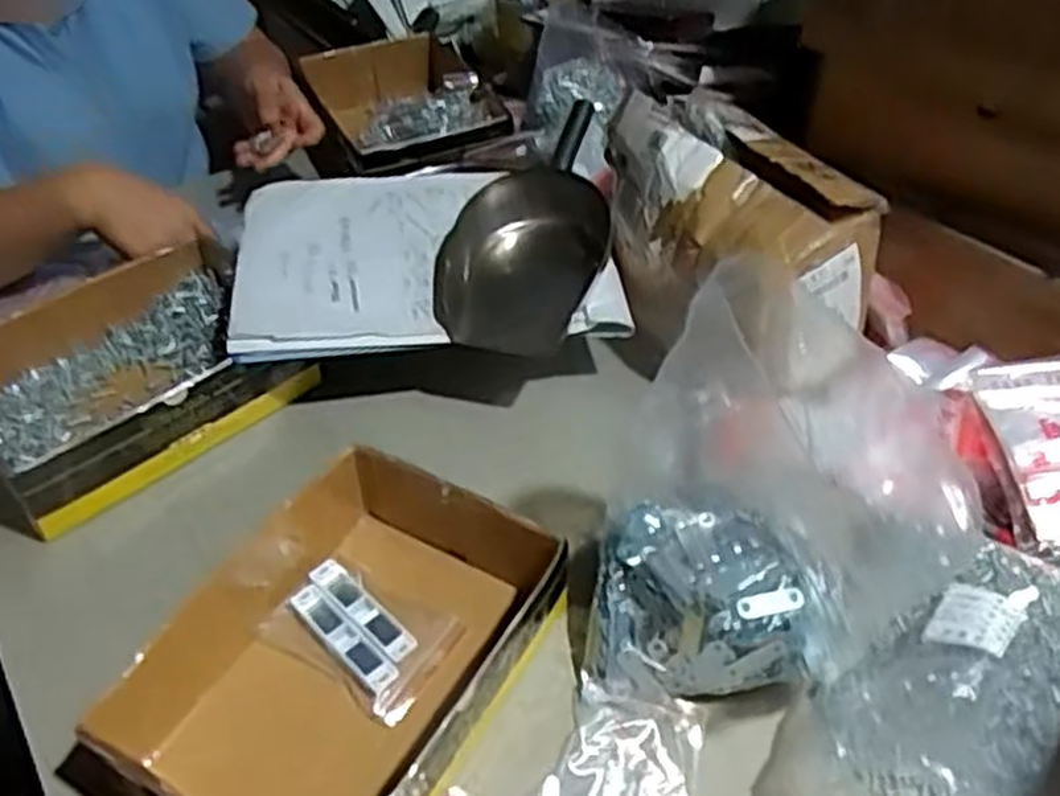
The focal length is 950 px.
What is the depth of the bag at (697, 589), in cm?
60.1
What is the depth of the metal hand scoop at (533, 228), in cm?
80.1
